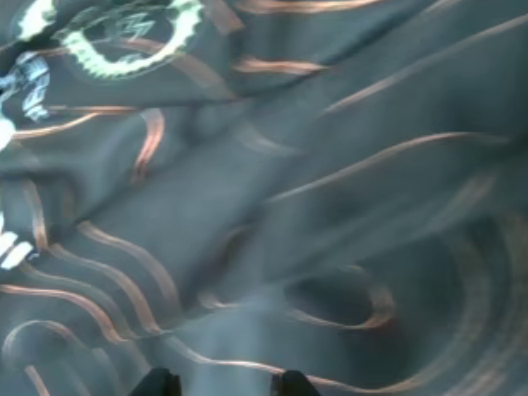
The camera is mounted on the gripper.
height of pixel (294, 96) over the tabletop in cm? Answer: Its height is 0.0 cm.
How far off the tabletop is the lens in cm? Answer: The camera is at 11.9 cm.
